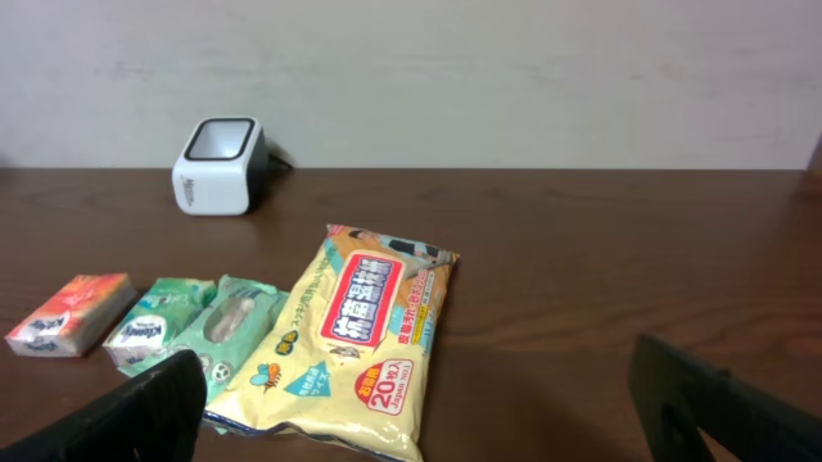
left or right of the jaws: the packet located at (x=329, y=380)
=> Left.
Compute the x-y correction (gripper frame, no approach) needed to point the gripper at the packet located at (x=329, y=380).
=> 2.0 inches left, 4.9 inches down.
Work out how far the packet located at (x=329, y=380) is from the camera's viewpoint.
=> 10.4 inches.
